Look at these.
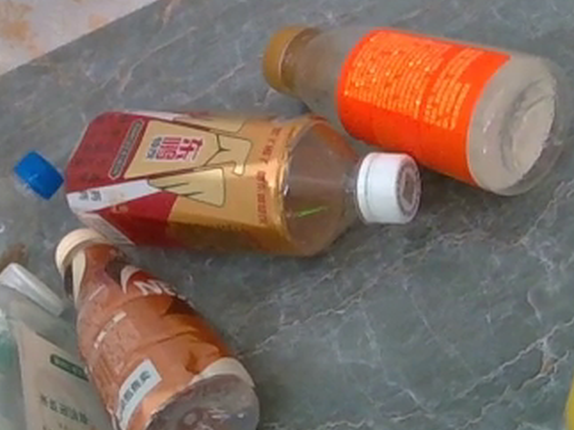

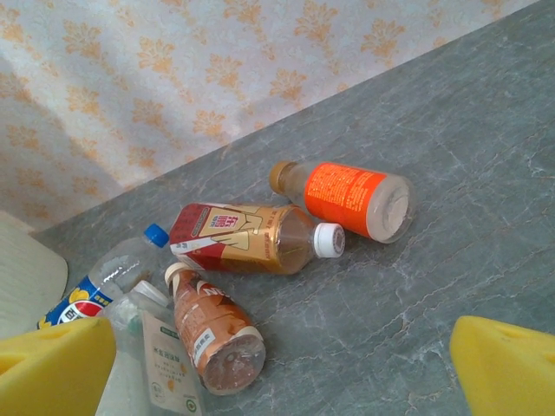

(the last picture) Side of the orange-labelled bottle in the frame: right.
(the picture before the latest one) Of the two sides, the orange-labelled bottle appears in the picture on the right.
